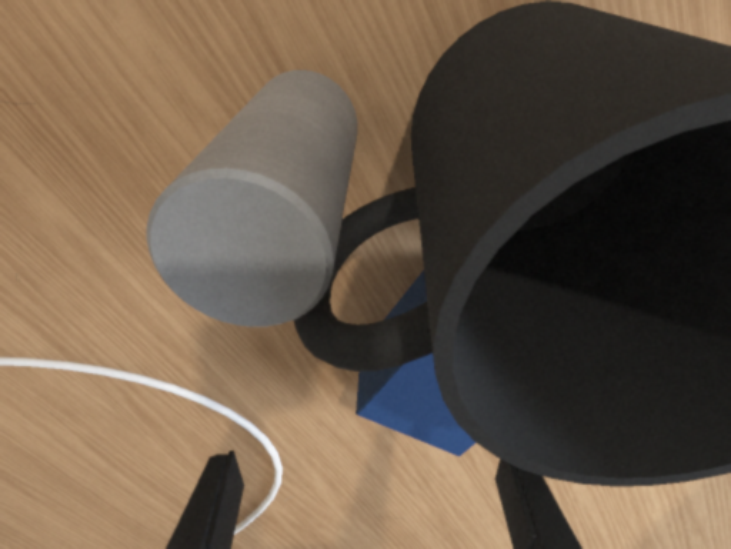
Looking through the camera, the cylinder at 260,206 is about 8.0 cm away.
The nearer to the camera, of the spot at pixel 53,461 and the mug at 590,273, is the mug at 590,273.
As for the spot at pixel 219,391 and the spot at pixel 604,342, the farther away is the spot at pixel 219,391.
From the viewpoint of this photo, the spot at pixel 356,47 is 14.1 cm away.
